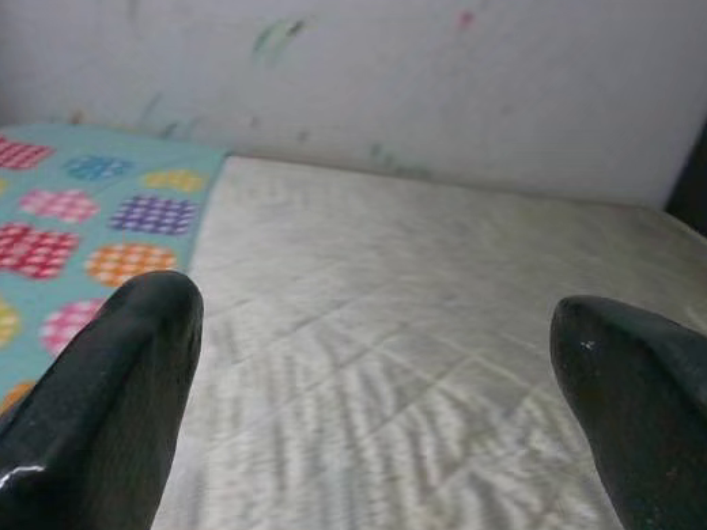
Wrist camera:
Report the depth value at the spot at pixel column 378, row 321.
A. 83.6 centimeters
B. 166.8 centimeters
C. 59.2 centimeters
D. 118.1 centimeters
A.
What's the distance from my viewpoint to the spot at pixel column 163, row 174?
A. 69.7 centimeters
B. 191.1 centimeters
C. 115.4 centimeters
C.
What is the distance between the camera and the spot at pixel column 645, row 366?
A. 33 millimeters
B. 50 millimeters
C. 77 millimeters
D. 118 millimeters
C.
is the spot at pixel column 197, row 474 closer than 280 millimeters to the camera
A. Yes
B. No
B.
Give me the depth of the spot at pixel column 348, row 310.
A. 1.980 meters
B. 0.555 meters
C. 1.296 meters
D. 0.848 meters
D.
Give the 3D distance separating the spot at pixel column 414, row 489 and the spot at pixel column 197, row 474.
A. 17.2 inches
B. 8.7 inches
B.
